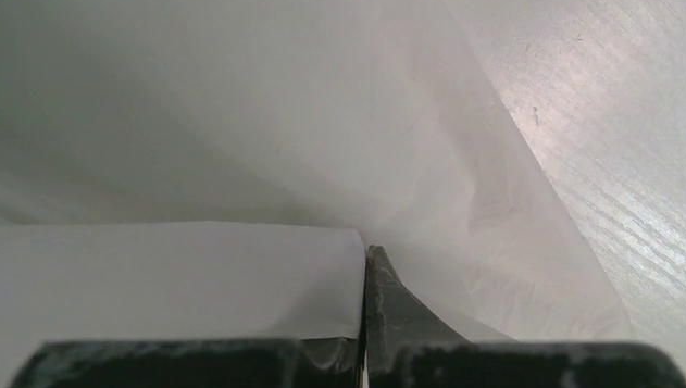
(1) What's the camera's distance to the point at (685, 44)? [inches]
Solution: approx. 5.2 inches
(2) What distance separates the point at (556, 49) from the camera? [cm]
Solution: approx. 13.1 centimeters
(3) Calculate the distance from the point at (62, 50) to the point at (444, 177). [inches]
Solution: approx. 4.5 inches
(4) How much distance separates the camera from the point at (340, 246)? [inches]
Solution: approx. 6.3 inches
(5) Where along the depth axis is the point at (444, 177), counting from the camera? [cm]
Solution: approx. 15.1 centimeters
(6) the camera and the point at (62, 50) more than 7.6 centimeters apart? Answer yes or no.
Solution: yes
